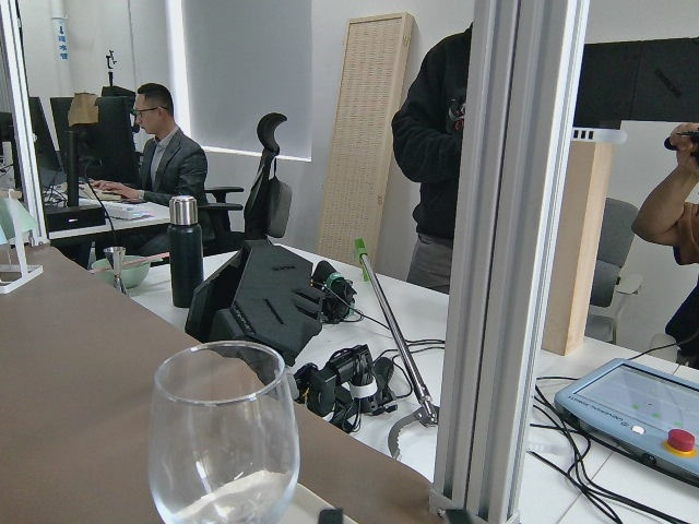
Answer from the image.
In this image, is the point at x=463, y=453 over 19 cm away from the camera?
Yep

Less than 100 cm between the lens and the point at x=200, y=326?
Yep

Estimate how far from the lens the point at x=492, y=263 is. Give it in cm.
35.3

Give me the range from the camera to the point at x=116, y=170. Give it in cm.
195.1

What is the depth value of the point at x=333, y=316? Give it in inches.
41.9

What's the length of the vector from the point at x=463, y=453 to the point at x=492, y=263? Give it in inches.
6.1

